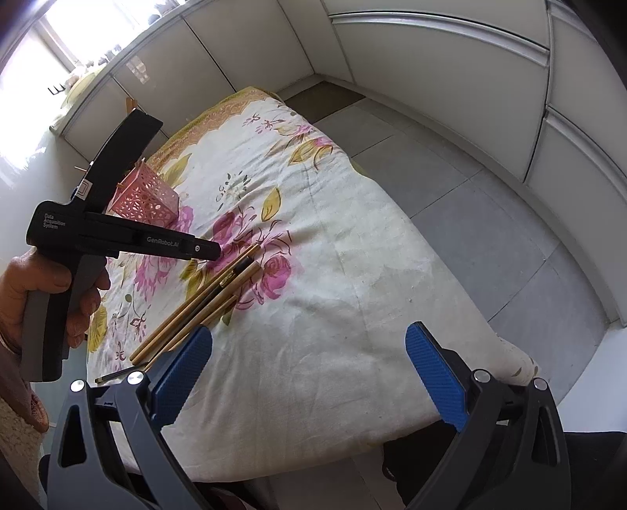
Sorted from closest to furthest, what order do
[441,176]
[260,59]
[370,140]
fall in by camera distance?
[441,176] < [370,140] < [260,59]

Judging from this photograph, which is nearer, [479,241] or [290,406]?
[290,406]

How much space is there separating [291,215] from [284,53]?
1139 mm

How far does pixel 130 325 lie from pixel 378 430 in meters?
0.347

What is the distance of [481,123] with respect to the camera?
0.378m

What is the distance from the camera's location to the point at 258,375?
176 millimetres

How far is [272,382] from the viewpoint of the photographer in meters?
0.169

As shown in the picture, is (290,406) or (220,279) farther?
(220,279)

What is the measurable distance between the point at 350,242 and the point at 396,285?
5.4 centimetres

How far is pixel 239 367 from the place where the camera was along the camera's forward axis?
0.186 metres

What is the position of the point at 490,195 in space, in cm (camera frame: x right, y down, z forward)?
(46.4, -16.4, 47.4)

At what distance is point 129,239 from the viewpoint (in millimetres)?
116

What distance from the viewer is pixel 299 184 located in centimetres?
25.4

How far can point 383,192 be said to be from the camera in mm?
211

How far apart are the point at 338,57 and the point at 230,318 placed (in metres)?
0.998

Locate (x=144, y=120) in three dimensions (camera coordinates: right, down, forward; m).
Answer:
(-0.115, -0.097, 0.118)

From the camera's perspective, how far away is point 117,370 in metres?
0.248

